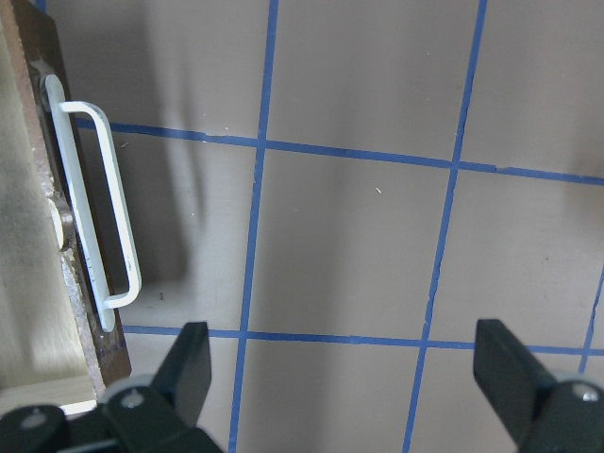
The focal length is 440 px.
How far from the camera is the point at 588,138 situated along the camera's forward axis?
0.556m

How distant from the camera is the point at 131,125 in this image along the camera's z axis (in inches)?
19.03

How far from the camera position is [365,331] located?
571mm

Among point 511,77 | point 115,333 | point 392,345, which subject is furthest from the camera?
point 392,345

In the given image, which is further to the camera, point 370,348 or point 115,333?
point 370,348

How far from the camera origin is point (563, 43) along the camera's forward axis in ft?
1.732

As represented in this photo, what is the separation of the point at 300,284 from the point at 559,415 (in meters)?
0.458

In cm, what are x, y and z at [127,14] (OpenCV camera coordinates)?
(-19.0, -22.0, 46.1)

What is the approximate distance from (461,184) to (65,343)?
1.567 ft

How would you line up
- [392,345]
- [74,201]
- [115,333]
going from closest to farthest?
1. [74,201]
2. [115,333]
3. [392,345]

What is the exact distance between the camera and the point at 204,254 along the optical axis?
0.523 metres

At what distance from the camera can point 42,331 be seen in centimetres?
43.9

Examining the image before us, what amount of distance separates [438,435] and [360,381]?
14.7 cm

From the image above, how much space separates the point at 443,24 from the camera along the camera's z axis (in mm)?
504

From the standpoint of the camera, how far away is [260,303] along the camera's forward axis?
0.544 metres

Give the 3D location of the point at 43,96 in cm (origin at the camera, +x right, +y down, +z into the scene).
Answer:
(-19.5, -9.4, 32.3)

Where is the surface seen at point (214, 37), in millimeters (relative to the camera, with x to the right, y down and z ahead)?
(-102, -202, 476)

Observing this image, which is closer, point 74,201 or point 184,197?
point 74,201

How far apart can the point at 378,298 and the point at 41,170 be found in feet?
1.301

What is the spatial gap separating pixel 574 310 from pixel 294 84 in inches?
18.95

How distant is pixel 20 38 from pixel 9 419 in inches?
11.93

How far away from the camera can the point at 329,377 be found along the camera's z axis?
577mm

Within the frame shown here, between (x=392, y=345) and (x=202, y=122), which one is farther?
(x=392, y=345)
